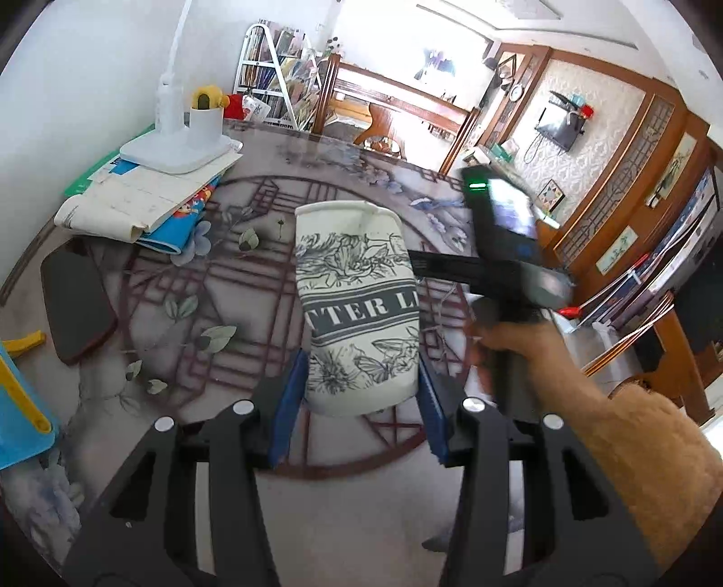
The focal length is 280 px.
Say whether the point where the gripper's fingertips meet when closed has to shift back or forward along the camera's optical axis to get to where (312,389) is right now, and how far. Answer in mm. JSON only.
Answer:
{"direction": "back", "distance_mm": 27}

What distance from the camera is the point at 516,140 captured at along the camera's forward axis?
3.049 m

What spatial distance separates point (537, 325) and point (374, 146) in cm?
66.2

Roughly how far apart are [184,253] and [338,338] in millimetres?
262

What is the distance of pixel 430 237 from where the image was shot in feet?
1.468

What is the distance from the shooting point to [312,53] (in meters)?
1.292

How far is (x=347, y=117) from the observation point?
1.793 m

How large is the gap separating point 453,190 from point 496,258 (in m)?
0.527

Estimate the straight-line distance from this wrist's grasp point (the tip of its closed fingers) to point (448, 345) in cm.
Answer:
20.9

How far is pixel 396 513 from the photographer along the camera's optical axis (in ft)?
0.559

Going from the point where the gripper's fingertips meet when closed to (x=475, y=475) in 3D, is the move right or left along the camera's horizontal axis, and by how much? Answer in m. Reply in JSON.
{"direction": "right", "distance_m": 0.026}

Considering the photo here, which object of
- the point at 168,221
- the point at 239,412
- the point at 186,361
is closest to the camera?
the point at 239,412

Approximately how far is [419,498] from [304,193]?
429 millimetres

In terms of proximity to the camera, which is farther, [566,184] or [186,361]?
[566,184]

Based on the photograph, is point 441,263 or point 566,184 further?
point 566,184

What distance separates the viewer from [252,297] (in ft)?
0.878

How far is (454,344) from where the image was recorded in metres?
0.312

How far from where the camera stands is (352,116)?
179.1 centimetres

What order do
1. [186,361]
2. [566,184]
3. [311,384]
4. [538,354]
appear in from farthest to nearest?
[566,184] > [186,361] > [538,354] > [311,384]

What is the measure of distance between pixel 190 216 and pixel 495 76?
5475 mm

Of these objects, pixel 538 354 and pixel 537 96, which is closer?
pixel 538 354

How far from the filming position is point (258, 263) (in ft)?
0.980

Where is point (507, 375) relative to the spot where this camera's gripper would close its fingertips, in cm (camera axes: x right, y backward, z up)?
(10.5, -4.0, -3.1)

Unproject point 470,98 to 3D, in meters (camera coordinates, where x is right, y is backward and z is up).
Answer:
(1.981, -3.909, 3.318)

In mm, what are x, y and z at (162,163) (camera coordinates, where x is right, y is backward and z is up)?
(-300, -315, 182)

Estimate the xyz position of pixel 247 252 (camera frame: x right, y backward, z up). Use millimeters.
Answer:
(-130, -304, 36)

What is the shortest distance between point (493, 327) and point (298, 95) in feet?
4.755
